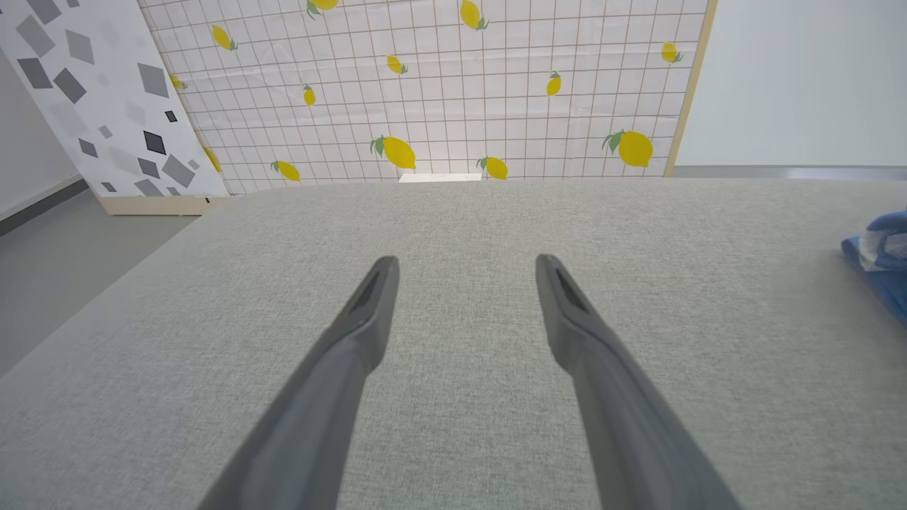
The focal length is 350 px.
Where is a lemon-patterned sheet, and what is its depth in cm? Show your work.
Location: (344, 91)
Opposite edges: (181, 97), (684, 97)
Span in the image = 684 - 181 = 503 px
Actual span: about 127.0 cm
Depth = focal length * actual span / span in the image = 350 * 127.0 / 503 = 88.4 cm
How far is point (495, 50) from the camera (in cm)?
75.2
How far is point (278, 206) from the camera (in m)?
0.392
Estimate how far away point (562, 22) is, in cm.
70.4
